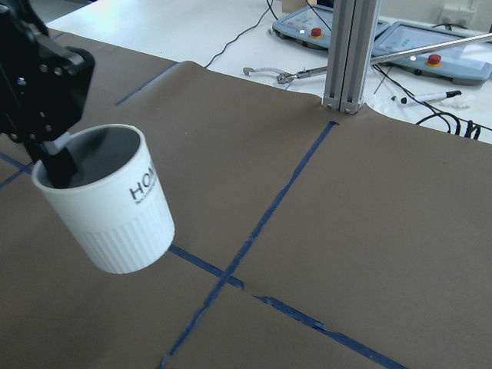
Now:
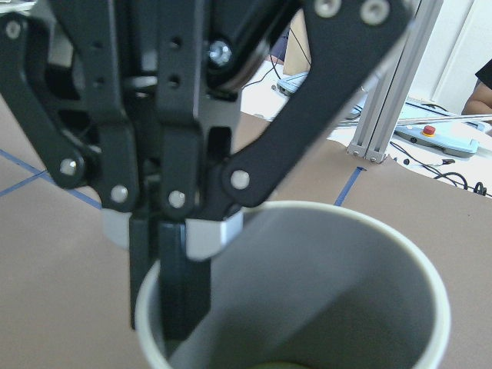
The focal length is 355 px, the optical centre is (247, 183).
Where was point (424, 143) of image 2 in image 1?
[430, 74]
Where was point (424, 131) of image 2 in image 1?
[429, 62]
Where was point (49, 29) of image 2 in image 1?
out of view
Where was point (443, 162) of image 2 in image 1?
[448, 95]
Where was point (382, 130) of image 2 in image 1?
[351, 77]
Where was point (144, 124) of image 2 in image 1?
out of view
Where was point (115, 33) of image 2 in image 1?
out of view
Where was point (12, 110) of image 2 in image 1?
out of view
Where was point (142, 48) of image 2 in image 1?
out of view
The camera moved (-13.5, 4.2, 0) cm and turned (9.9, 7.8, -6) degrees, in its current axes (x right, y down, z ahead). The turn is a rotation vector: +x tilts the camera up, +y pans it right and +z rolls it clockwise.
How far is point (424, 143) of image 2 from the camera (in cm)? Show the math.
Same point in image 1: (430, 74)
Lens distortion: small
With the camera's turn undone = (430, 74) rotated by (-9.9, -7.8, 6) degrees = (374, 158)
Parallax in x = 374 - 424 = -50 px
Pixels from centre = 374 - 247 = 127 px
Depth = (focal length · move right - pixels from centre · move ahead) / parallax = (355 · (-13.5) - 127 · 0) / (-50) = (-4792.5 - 0) / (-50) = -4792.5 / (-50) = 95.8 cm
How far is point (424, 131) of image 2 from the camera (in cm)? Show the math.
Same point in image 1: (429, 62)
Lens distortion: small
With the camera's turn undone = (429, 62) rotated by (-9.9, -7.8, 6) degrees = (374, 147)
Parallax in x = 374 - 424 = -50 px
Pixels from centre = 374 - 247 = 127 px
Depth = (focal length · move right - pixels from centre · move ahead) / parallax = (355 · (-13.5) - 127 · 0) / (-50) = (-4792.5 - 0) / (-50) = -4792.5 / (-50) = 95.8 cm
